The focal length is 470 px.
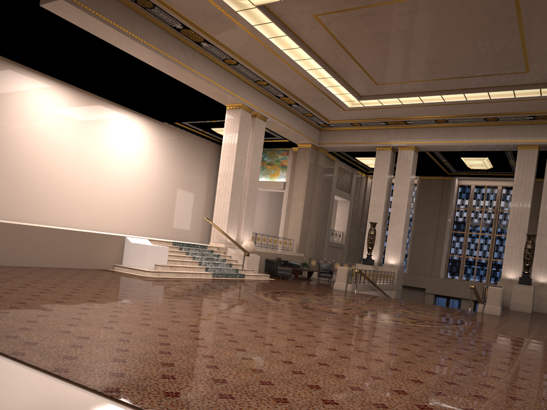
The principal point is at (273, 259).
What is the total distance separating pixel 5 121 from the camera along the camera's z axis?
15876 millimetres

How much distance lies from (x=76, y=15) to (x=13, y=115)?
5.87 meters

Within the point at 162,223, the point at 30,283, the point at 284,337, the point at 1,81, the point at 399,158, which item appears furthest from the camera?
the point at 162,223

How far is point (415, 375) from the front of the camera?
479 cm

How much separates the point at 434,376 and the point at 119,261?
10.4 metres

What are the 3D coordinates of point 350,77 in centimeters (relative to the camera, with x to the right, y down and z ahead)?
(268, -637, 1648)

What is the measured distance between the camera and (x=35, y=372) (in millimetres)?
3450

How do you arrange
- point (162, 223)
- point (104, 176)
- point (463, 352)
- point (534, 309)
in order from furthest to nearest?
point (162, 223), point (104, 176), point (534, 309), point (463, 352)

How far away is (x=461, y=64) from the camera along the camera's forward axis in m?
14.4

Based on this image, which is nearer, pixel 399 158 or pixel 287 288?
pixel 287 288

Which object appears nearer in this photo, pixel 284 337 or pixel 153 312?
pixel 284 337

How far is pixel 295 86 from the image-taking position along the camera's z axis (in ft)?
58.2

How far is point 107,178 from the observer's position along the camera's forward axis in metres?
19.6

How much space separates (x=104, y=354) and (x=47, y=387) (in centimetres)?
94

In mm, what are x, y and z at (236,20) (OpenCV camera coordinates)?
(-1034, -6643, 13103)

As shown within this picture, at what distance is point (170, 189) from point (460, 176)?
612 inches

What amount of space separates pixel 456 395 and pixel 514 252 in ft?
53.3

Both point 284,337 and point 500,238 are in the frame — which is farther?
point 500,238

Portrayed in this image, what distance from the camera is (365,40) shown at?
13604 mm

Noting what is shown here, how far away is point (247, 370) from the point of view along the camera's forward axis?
414 cm

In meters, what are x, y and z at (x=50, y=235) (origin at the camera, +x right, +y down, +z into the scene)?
(-5.42, -0.58, 11.43)

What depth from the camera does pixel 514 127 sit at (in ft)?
60.4

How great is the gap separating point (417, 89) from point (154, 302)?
13.4 meters
